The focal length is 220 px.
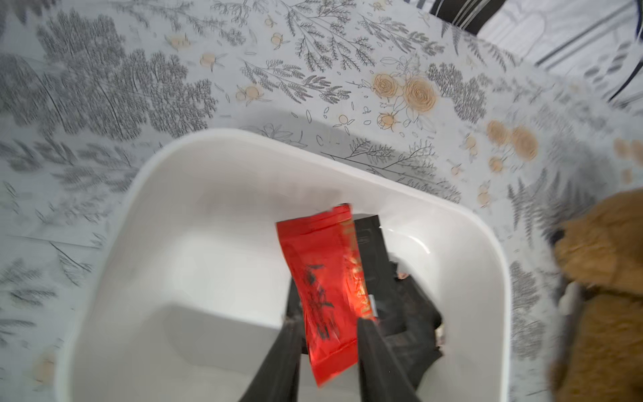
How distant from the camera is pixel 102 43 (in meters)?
0.187

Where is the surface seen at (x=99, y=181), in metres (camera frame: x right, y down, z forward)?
(-0.171, -0.015, 0.170)

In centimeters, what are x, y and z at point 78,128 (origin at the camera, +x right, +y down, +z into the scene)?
(-19.0, -5.4, 17.3)

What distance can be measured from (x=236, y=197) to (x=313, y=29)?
18.4 cm

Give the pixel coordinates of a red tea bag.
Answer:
[323,278]

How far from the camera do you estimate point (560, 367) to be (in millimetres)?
235

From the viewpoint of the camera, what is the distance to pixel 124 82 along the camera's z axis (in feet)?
0.610

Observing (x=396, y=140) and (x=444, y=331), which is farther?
(x=396, y=140)

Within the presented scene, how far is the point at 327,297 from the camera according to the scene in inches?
6.09

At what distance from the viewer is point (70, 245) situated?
16.0 cm

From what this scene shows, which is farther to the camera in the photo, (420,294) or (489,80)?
(489,80)

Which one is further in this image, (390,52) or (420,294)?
(390,52)

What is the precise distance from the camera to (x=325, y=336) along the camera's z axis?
0.491ft

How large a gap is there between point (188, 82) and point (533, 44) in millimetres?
400

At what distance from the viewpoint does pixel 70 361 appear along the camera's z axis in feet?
0.326

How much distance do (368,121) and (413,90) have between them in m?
0.070

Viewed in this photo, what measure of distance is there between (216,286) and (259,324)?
4.3 centimetres

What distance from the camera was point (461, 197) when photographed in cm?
24.3
